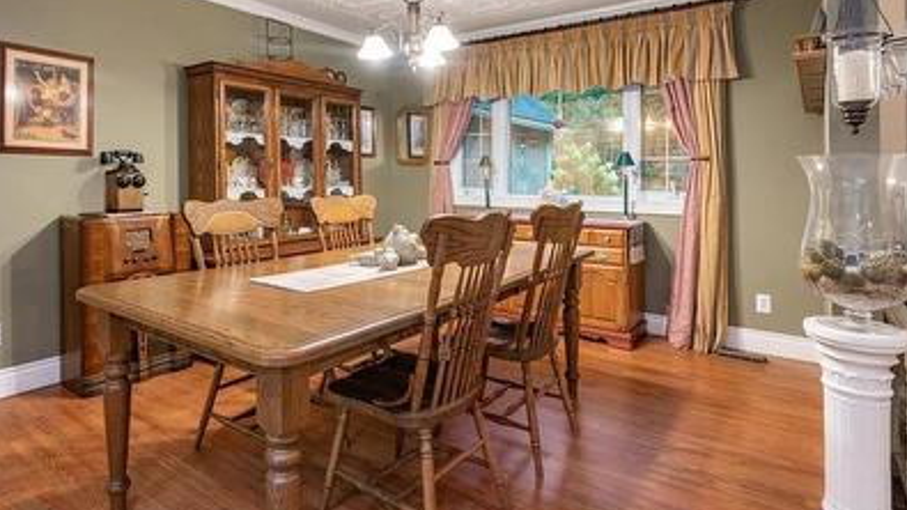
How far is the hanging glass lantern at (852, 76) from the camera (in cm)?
156.4
